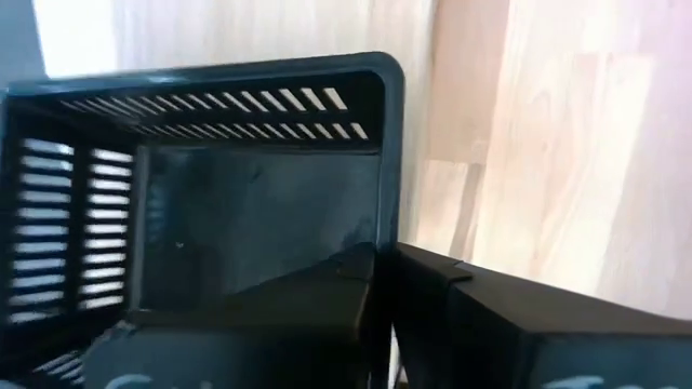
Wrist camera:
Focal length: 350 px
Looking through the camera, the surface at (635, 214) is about 24.6cm away.
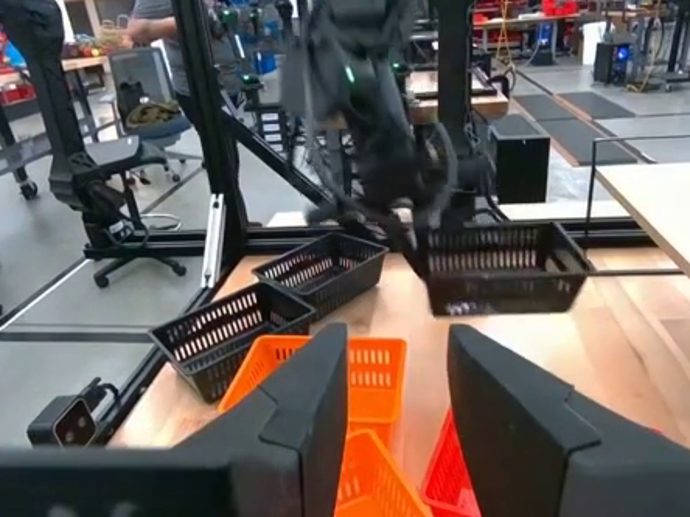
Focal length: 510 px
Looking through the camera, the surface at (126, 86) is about 352.3cm away.
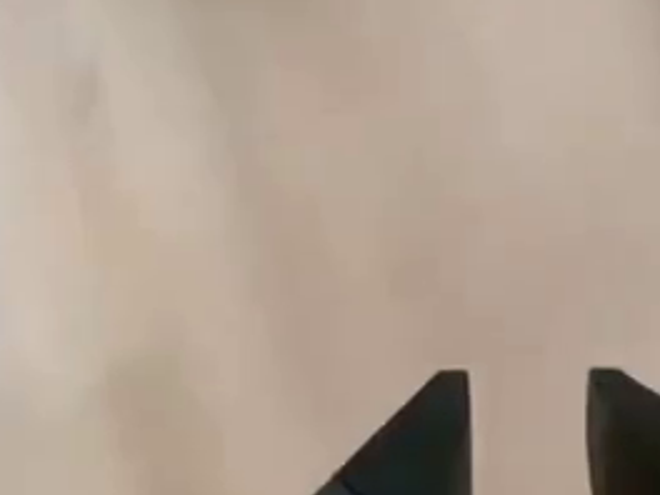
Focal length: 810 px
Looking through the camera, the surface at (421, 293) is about 34.5cm away.
